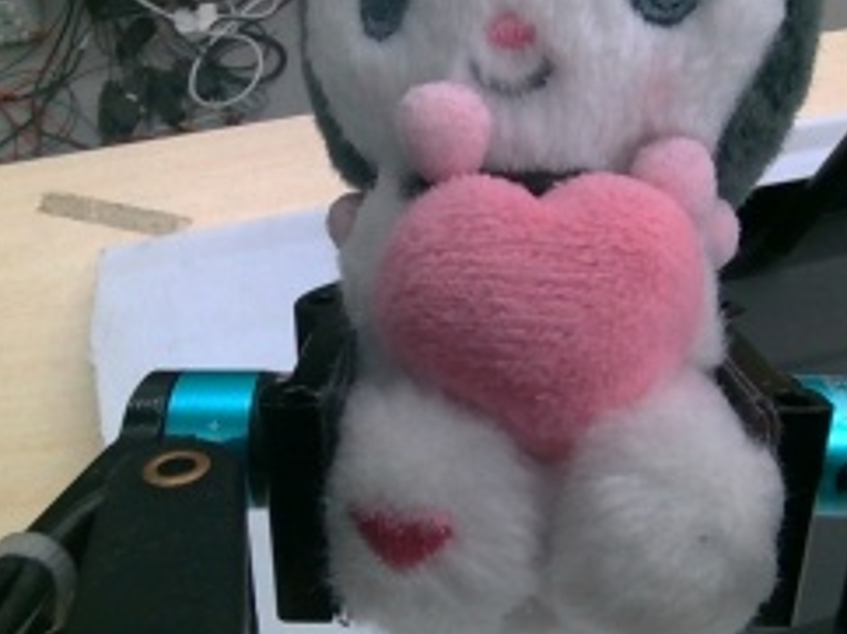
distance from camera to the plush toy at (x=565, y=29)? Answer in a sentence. In this image, the depth of the plush toy at (x=565, y=29) is roughly 5.9 centimetres.
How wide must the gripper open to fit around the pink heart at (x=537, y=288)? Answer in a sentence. For the pink heart at (x=537, y=288), the width is 2.2 centimetres.
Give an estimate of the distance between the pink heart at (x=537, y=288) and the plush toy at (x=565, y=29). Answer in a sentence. The estimated distance from the plush toy at (x=565, y=29) to the pink heart at (x=537, y=288) is 2.2 centimetres.
